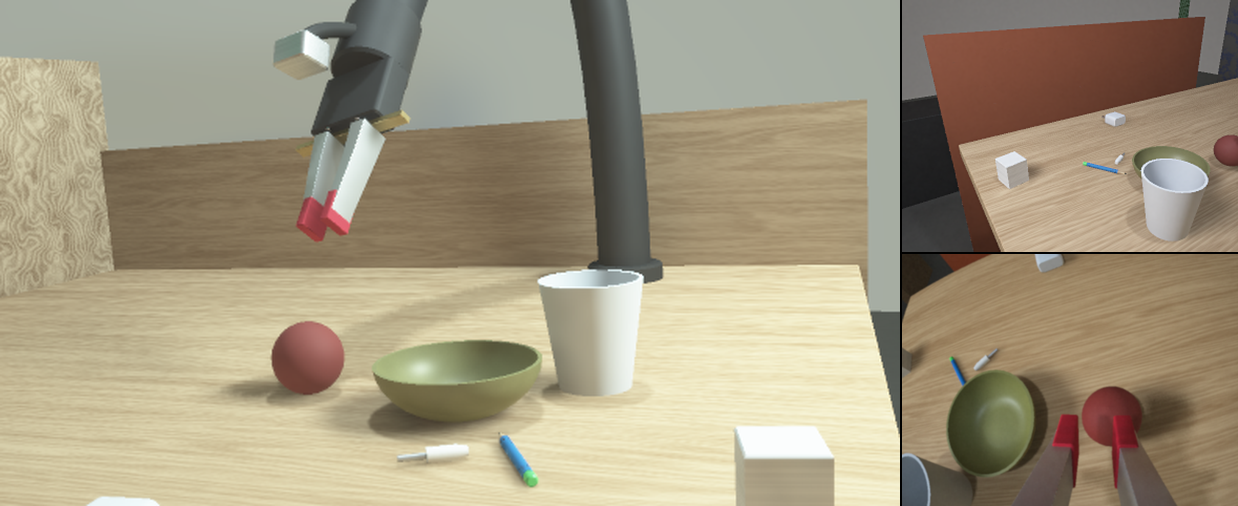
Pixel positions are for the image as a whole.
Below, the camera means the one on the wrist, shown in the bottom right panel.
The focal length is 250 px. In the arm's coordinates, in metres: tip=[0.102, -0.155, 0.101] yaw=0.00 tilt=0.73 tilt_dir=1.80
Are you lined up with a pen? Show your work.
Pen: at (957, 370)
Spot straight below the gripper: (1120, 453)
Error right in the picture: about -0.229 m
Error up in the picture: about 0.104 m
Picture right, in the arm's axes = (cos(yaw), sin(yaw)) = (cos(0.00), sin(0.00)) = (1.000, 0.000)
Picture up, in the arm's axes = (-sin(yaw), cos(yaw)) = (0.000, 1.000)
Move = error right * picture right + error up * picture up = -0.229 * (1.000, 0.000) + 0.104 * (0.000, 1.000) = (-0.229, 0.104) m
Target = tip + move = (0.102, -0.155) + (-0.229, 0.104) = (-0.127, -0.051) m
Distance to move = sqrt((-0.229)^2 + 0.104^2) = 0.252 m
Lined up (within 0.02 m)? 0.252 >= 0.02, so no
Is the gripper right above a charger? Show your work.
Charger: at (1048, 257)
Spot straight below the gripper: (1120, 453)
Error right in the picture: about -0.100 m
Error up in the picture: about 0.277 m
Picture right, in the arm's axes = (cos(yaw), sin(yaw)) = (cos(0.00), sin(0.00)) = (1.000, 0.000)
Picture up, in the arm's axes = (-sin(yaw), cos(yaw)) = (0.000, 1.000)
Move = error right * picture right + error up * picture up = -0.100 * (1.000, 0.000) + 0.277 * (0.000, 1.000) = (-0.100, 0.277) m
Target = tip + move = (0.102, -0.155) + (-0.100, 0.277) = (0.002, 0.122) m
Distance to move = sqrt((-0.100)^2 + 0.277^2) = 0.294 m
Lined up (within 0.02 m)? 0.294 >= 0.02, so no
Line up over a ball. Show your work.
Ball: at (1105, 410)
Spot straight below the gripper: (1120, 453)
Error right in the picture: about -0.006 m
Error up in the picture: about 0.031 m
Picture right, in the arm's axes = (cos(yaw), sin(yaw)) = (cos(0.00), sin(0.00)) = (1.000, 0.000)
Picture up, in the arm's axes = (-sin(yaw), cos(yaw)) = (0.000, 1.000)
Move = error right * picture right + error up * picture up = -0.006 * (1.000, 0.000) + 0.031 * (0.000, 1.000) = (-0.006, 0.031) m
Target = tip + move = (0.102, -0.155) + (-0.006, 0.031) = (0.096, -0.124) m
Distance to move = sqrt((-0.006)^2 + 0.031^2) = 0.032 m
Lined up before the move (within 0.02 m)? 0.032 >= 0.02, so no
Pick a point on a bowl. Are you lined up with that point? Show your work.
Bowl: at (990, 423)
Spot straight below the gripper: (1120, 453)
Error right in the picture: about -0.155 m
Error up in the picture: about 0.030 m
Picture right, in the arm's axes = (cos(yaw), sin(yaw)) = (cos(0.00), sin(0.00)) = (1.000, 0.000)
Picture up, in the arm's axes = (-sin(yaw), cos(yaw)) = (0.000, 1.000)
Move = error right * picture right + error up * picture up = -0.155 * (1.000, 0.000) + 0.030 * (0.000, 1.000) = (-0.155, 0.030) m
Target = tip + move = (0.102, -0.155) + (-0.155, 0.030) = (-0.053, -0.125) m
Distance to move = sqrt((-0.155)^2 + 0.030^2) = 0.158 m
Lined up (within 0.02 m)? 0.158 >= 0.02, so no
